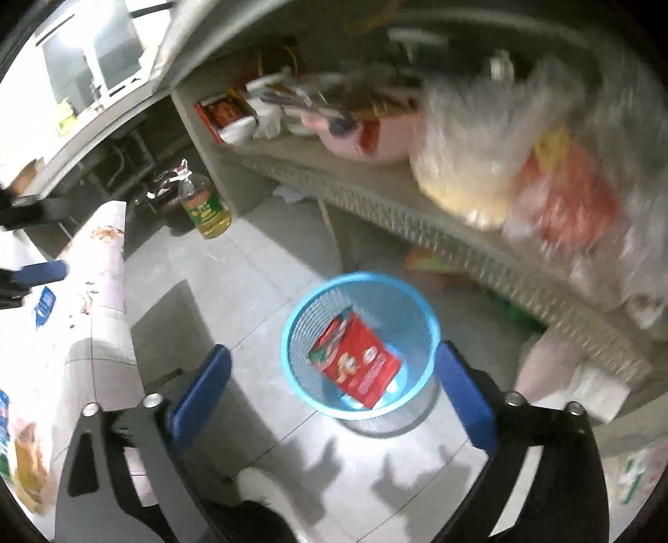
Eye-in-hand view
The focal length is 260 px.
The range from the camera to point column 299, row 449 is 46.4 cm.
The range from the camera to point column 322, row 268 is 77.5 cm.
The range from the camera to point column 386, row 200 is 34.9 cm.
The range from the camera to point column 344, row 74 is 51.8 cm.
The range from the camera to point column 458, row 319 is 56.9 cm.
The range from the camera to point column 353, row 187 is 39.3 cm.
